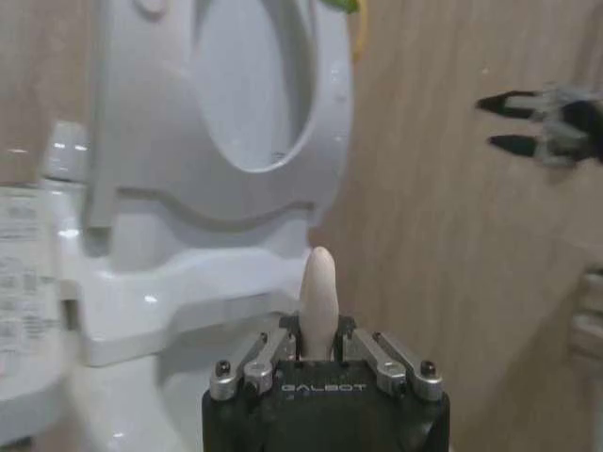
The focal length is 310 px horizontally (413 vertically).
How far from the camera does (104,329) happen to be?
33.4cm

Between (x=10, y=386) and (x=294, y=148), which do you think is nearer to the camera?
(x=10, y=386)

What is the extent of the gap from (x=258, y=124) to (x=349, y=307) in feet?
1.743

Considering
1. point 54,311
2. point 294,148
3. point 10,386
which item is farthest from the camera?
point 294,148

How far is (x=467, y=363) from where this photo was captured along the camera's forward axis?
673 mm

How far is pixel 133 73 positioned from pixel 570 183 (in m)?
0.694

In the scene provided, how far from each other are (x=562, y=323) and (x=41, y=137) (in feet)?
3.278

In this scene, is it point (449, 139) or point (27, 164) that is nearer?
point (27, 164)

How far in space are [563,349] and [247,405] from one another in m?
0.673

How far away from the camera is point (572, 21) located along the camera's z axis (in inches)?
21.40

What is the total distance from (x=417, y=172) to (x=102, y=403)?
0.694 meters

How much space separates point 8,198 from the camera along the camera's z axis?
0.363 meters

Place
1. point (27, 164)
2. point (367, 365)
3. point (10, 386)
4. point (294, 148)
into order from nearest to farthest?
point (367, 365) → point (10, 386) → point (294, 148) → point (27, 164)

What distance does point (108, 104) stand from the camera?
300 millimetres

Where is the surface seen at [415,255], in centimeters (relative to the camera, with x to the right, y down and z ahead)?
(27.3, 4.7, 75.4)

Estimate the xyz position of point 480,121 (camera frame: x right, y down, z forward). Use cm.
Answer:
(37.4, -17.5, 64.5)

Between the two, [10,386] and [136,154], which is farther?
[136,154]

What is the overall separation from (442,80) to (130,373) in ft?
2.403

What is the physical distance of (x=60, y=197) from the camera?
40.1cm

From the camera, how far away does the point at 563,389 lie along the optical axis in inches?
21.91

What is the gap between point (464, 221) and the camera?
66.9cm

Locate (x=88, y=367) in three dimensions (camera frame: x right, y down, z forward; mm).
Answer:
(-234, 111, 327)

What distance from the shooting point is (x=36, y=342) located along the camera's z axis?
223mm
